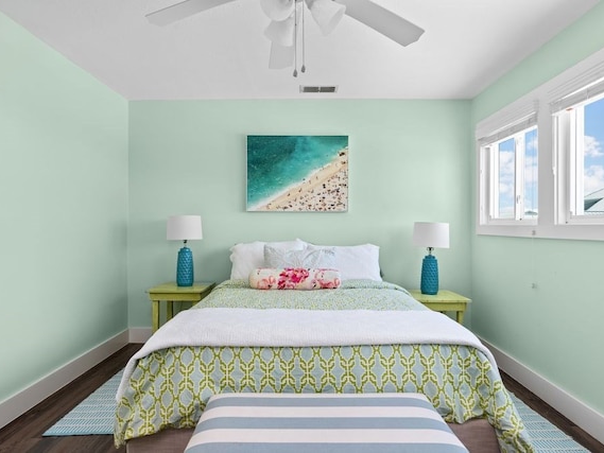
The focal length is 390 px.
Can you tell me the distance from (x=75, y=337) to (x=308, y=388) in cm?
222

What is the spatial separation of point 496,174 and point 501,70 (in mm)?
917

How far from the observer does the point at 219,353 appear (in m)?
1.84

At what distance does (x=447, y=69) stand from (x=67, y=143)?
3.05m

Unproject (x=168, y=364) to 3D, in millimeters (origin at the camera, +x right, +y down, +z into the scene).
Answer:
(-630, 649, 1818)

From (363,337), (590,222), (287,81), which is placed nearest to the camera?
(363,337)

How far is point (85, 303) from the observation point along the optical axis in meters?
3.21

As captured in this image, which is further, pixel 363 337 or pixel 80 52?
pixel 80 52

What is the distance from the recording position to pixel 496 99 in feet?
11.3

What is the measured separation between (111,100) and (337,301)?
2.85 metres

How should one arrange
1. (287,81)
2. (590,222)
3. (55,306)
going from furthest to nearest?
(287,81)
(55,306)
(590,222)

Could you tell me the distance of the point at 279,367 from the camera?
1829 mm

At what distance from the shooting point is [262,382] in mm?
1814

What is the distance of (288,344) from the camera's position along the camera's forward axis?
185 cm

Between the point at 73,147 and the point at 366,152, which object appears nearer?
the point at 73,147

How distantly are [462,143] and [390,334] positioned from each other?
2.73 m

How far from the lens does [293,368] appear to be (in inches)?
72.0

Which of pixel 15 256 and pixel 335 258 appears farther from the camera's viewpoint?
pixel 335 258

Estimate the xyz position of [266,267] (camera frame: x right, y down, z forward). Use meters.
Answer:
(-0.31, 0.37, 3.43)

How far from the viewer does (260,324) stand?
1982mm

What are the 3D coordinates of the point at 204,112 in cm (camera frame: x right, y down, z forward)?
(-99, -115, 392)

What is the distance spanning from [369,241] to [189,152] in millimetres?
2039

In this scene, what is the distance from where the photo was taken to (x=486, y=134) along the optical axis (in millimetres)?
3563
